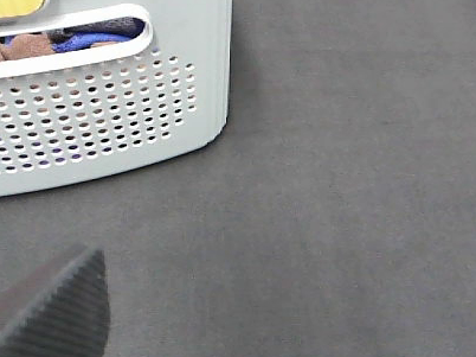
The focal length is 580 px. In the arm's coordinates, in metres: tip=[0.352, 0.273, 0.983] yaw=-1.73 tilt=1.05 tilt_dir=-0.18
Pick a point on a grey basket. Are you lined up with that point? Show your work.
Grey basket: pixel (100, 113)
Spot straight below the gripper: below the picture
Error right in the picture ≈ -0.115 m
Error up in the picture ≈ 0.195 m
Picture right, in the arm's axes = (cos(yaw), sin(yaw)) = (cos(-1.73), sin(-1.73)) = (-0.159, -0.987)
Picture up, in the arm's axes = (-sin(yaw), cos(yaw)) = (0.987, -0.159)
Move = error right * picture right + error up * picture up = -0.115 * (-0.159, -0.987) + 0.195 * (0.987, -0.159) = (0.211, 0.083) m
New position = tip + move = (0.352, 0.273) + (0.211, 0.083) = (0.563, 0.356) m
Length of the move = sqrt(0.211^2 + 0.083^2) = 0.227 m
Lined up (within 0.02 m)? 0.227 >= 0.02, so no
